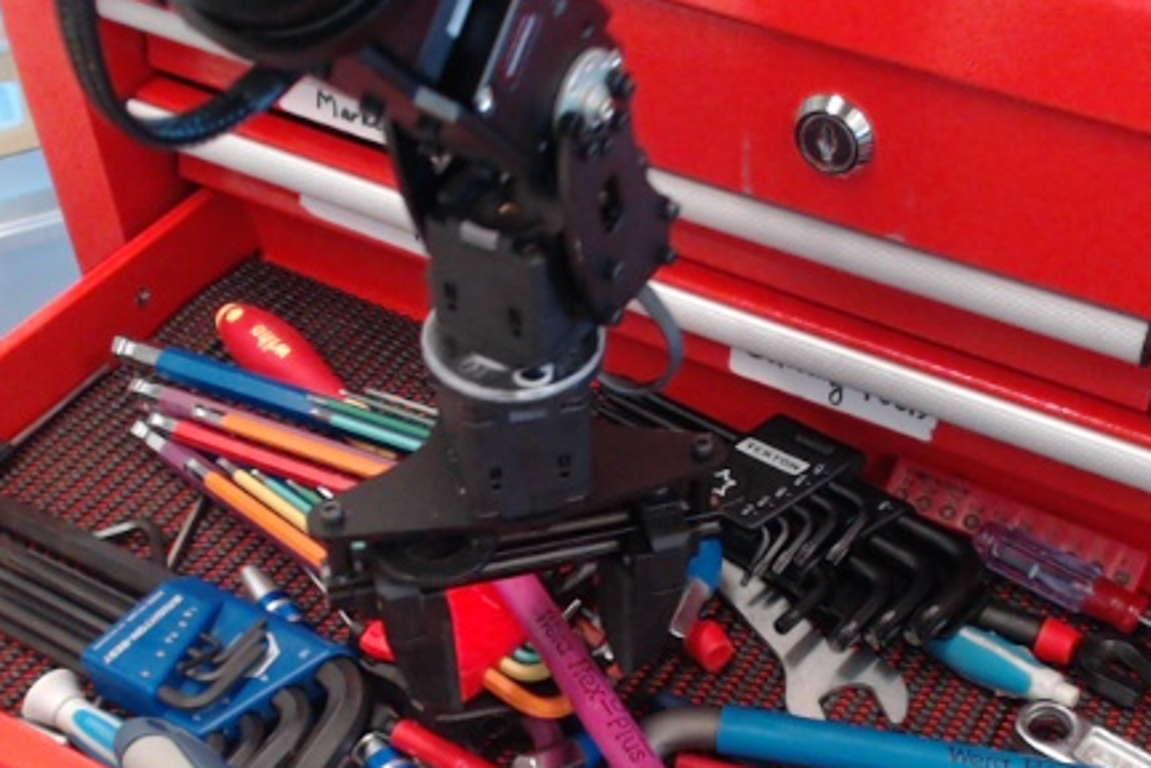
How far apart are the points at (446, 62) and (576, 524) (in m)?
0.16
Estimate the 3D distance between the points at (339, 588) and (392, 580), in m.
0.01
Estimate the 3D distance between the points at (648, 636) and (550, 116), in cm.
16.8
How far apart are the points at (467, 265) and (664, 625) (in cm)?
12.5
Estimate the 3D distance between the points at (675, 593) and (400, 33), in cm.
20.4
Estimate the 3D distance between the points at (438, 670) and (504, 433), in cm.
7.8
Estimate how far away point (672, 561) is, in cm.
40.6
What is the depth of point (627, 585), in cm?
42.0
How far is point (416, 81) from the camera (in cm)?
26.3
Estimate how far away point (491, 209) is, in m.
0.33
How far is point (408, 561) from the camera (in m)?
0.39
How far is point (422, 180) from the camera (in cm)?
33.4
